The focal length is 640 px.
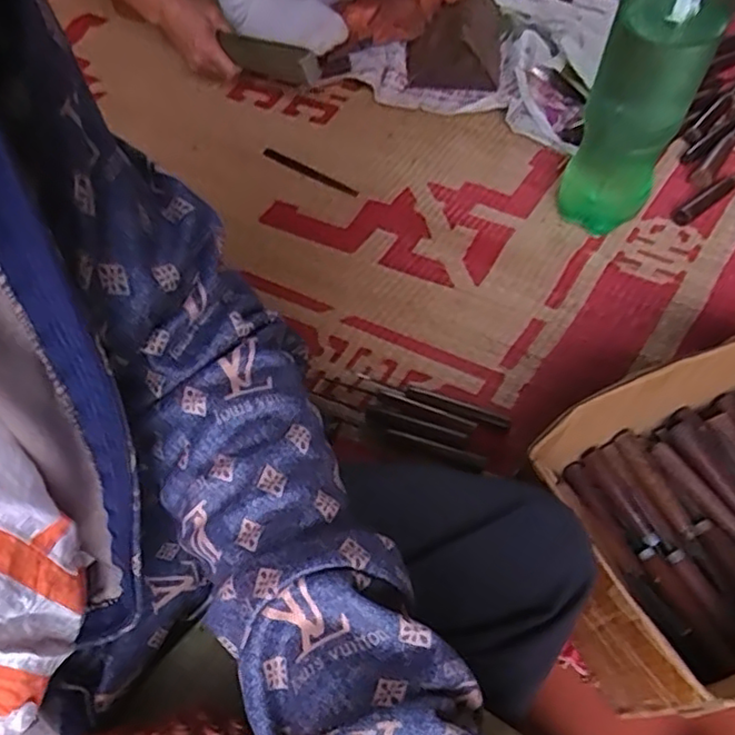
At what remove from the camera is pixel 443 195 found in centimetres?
89.8

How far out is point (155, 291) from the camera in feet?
0.792

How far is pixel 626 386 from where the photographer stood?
0.551 metres

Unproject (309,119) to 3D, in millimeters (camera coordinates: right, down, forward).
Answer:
(-86, -341, 979)

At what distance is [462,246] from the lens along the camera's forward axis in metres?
0.849

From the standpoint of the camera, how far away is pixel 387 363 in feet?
2.460

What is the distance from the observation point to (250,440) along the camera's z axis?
24.9cm

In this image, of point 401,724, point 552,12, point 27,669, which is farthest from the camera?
point 552,12

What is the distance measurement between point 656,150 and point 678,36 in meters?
0.145

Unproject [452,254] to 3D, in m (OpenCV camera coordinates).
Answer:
(0.103, -0.134, 0.848)

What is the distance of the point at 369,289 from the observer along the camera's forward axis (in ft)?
2.710

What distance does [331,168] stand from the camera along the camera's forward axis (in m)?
0.923

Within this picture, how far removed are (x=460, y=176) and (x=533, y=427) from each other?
1.298 feet

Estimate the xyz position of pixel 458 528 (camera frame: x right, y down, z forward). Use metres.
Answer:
(0.058, 0.105, 0.404)

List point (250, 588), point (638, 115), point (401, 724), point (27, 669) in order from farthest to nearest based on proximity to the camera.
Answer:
1. point (638, 115)
2. point (27, 669)
3. point (250, 588)
4. point (401, 724)

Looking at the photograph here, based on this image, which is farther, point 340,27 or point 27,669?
point 340,27

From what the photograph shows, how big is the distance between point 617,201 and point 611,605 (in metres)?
0.526

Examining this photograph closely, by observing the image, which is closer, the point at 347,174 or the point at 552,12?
the point at 347,174

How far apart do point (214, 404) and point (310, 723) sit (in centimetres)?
12.5

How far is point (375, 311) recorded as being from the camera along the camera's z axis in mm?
807

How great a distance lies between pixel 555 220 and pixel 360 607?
2.496ft

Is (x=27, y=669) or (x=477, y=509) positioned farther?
(x=477, y=509)

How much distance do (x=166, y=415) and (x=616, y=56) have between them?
65.7cm
